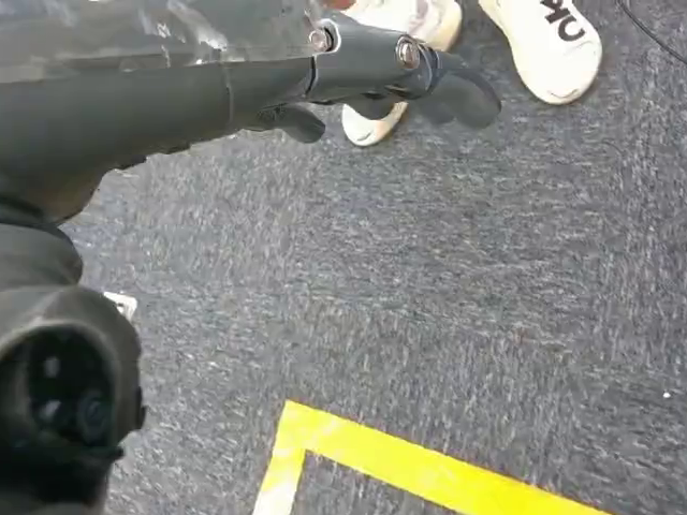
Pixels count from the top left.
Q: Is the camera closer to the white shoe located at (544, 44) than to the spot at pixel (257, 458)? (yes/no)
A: yes
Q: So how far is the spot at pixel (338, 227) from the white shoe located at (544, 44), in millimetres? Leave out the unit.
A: 448
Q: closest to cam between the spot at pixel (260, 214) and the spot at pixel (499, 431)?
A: spot at pixel (499, 431)
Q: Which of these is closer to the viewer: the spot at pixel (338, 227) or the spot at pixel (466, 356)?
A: spot at pixel (466, 356)
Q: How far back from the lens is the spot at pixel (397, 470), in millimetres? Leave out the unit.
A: 677
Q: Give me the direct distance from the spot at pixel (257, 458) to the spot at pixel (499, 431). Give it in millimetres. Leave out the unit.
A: 417
